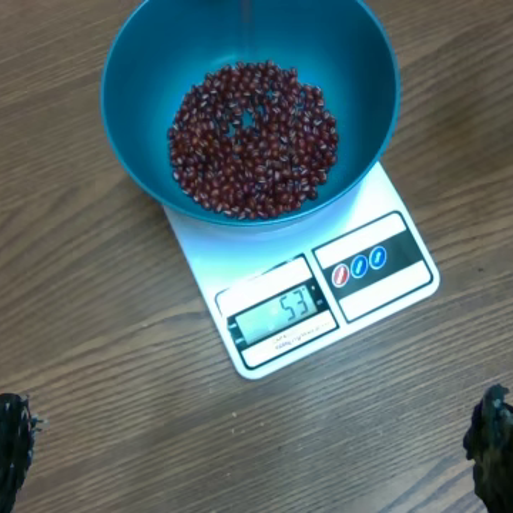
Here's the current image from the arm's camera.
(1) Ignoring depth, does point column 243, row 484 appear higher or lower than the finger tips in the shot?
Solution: Point column 243, row 484 is lower in the shot.
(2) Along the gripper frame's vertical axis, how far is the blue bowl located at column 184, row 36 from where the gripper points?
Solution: The up/down move of the end effector in its own frame that lines it up with the blue bowl located at column 184, row 36 is 6.9 cm up.
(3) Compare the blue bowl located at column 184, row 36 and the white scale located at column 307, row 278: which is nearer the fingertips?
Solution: The white scale — that one's closer.
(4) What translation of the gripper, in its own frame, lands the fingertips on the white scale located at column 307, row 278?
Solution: It's 3.4 cm right, 7.8 cm down and 20.4 cm forward.
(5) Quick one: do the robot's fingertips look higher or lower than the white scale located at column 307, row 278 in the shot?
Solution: In the shot, the robot's fingertips appear lower than the white scale located at column 307, row 278.
